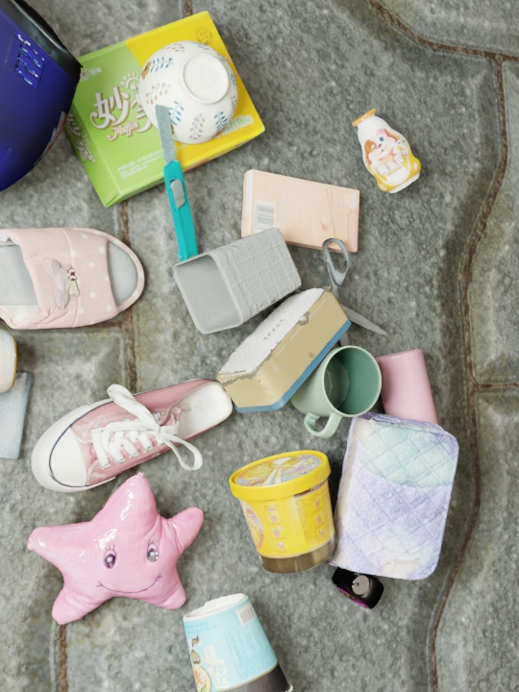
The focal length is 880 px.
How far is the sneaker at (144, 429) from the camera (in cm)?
98.0
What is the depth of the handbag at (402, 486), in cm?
108.9
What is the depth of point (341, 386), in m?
1.037
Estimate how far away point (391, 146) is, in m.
1.139
